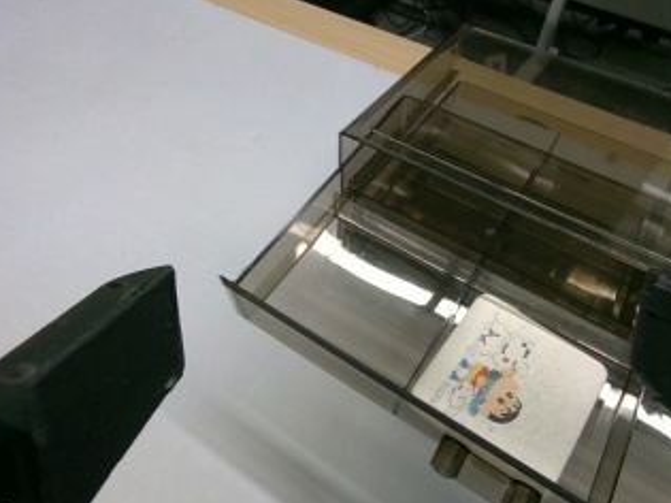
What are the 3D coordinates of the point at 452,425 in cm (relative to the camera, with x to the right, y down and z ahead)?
(3.7, 5.4, 14.2)

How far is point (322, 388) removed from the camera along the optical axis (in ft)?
0.799

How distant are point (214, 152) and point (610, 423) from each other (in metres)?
0.304

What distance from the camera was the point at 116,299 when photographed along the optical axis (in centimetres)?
7.4

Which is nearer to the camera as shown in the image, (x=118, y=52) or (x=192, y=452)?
(x=192, y=452)

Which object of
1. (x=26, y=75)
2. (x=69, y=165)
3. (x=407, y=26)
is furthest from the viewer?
(x=407, y=26)

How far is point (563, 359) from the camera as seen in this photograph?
172 millimetres

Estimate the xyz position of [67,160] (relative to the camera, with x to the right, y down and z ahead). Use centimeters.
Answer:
(-19.5, -6.6, 34.8)

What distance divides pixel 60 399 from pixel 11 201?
32.5cm

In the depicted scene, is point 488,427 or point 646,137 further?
point 646,137

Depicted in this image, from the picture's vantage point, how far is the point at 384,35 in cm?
48.9

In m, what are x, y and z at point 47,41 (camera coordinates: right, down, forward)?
(-0.268, -0.197, 0.447)

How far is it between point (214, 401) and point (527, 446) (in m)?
0.153

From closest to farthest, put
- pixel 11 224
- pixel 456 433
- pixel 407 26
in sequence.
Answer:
pixel 456 433 → pixel 11 224 → pixel 407 26

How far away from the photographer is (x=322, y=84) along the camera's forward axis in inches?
16.11

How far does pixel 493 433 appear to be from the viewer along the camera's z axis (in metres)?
0.160

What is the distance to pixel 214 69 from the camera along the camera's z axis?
16.63 inches

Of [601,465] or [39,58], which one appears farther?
[39,58]

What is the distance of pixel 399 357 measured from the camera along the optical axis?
0.254 meters

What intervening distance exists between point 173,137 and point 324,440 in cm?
25.7

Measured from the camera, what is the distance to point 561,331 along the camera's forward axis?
18.4 centimetres

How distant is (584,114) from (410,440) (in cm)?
19.5

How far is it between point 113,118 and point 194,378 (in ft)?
0.788
